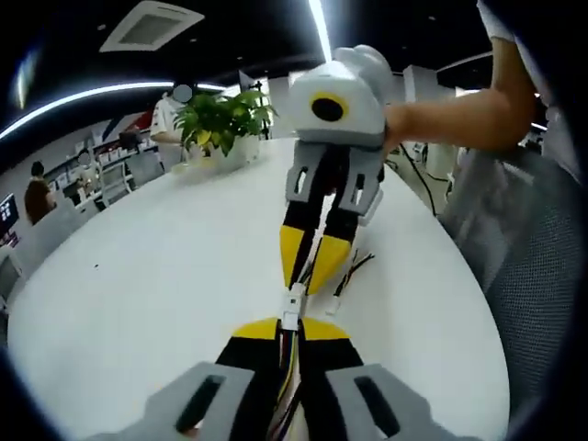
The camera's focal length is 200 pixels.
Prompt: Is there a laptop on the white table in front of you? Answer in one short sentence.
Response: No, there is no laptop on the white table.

Prompt: The white table at 156,276 vs the spot at 416,160: is the first one nearer the camera? Yes or no?
Response: yes

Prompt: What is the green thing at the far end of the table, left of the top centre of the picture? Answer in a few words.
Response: A leafy potted plant

Prompt: Is the potted plant at 220,124 farther from the camera than the spot at 224,163? Yes or no?
Response: no

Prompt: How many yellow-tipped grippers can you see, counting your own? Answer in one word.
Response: Two

Prompt: Tell me the distance between the camera and the white JST connector at 294,307. Roughly is fine. Reply in plain English.
Response: The scene depth at the white JST connector at 294,307 is 13cm.

